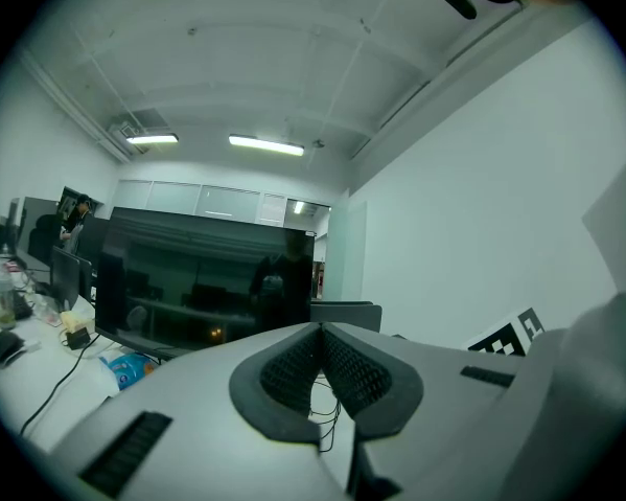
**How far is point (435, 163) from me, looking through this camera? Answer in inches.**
Approx. 51.1 in.

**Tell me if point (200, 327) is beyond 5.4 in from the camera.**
Yes.

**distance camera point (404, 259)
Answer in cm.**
Approx. 169.4 cm.

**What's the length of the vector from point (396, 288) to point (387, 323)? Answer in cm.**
Approx. 48.6 cm.

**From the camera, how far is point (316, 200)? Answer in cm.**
Approx. 357.7 cm.

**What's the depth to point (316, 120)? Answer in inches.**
Approx. 107.8 in.

